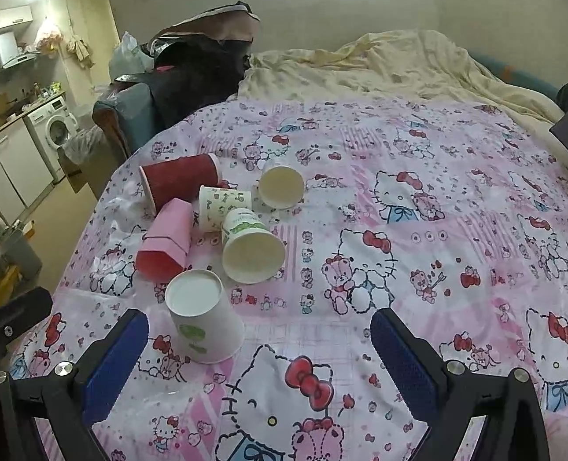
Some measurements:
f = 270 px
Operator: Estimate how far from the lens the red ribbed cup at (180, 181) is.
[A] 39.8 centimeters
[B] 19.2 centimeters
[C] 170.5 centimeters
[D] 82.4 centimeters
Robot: [A]
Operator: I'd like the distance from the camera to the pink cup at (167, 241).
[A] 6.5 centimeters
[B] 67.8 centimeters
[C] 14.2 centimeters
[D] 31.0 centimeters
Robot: [D]
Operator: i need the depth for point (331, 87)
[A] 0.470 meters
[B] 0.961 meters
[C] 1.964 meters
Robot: [B]
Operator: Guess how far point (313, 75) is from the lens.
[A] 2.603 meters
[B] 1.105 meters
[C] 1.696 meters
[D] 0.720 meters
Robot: [B]
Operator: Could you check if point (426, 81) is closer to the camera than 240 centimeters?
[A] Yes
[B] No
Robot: [A]
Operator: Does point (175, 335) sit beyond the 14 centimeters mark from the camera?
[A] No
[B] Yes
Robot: [B]
